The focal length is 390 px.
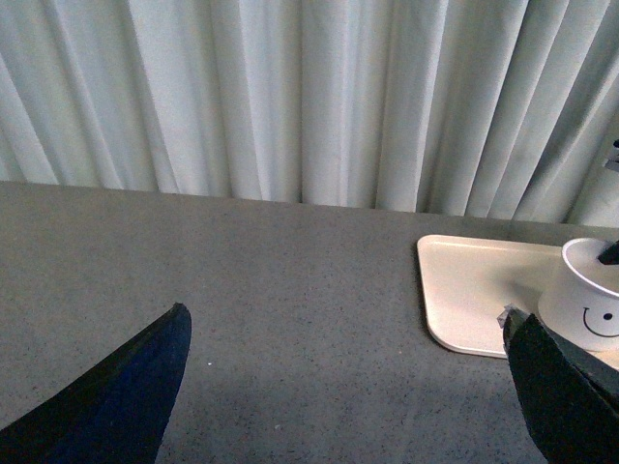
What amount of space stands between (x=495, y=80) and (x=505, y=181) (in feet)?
0.569

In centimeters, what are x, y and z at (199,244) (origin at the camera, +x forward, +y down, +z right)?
(58.5, 1.0, -16.6)

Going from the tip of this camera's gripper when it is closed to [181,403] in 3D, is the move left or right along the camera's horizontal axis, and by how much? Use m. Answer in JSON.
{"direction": "left", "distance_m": 0.125}

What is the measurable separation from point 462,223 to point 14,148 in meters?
0.804

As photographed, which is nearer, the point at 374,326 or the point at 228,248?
the point at 374,326

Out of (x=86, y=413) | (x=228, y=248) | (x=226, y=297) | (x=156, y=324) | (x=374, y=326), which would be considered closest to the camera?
(x=86, y=413)

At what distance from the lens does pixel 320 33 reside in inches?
20.71

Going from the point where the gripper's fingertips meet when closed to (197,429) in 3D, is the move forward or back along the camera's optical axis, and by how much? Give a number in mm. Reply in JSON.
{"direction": "forward", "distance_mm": 225}

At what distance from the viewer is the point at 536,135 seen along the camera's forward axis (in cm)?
57.3

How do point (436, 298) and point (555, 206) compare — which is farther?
point (555, 206)

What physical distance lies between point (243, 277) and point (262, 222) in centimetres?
15.6

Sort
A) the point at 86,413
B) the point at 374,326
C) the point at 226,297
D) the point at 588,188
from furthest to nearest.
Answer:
the point at 588,188 > the point at 226,297 > the point at 374,326 > the point at 86,413

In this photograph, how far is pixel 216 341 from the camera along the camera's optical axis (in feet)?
1.354

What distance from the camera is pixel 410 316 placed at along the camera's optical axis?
0.452 meters

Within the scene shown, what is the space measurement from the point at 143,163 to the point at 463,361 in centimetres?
61.9

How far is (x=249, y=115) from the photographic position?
60.8cm

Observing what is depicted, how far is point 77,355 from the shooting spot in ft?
1.291

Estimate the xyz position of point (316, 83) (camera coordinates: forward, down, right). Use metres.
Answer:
(0.570, -0.228, 0.011)

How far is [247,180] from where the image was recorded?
0.681 meters

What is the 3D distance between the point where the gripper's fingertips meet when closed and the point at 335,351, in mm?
319

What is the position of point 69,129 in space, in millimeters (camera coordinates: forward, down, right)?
(686, -195, -430)

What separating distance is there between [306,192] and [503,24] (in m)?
0.376

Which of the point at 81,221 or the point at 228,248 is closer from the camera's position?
the point at 228,248

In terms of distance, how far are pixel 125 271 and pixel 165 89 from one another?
0.951 ft

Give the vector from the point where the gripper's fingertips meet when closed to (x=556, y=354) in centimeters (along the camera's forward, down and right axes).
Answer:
(-2.2, 0.3, 4.3)

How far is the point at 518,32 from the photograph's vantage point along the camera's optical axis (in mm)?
493

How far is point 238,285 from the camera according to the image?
1.635 ft
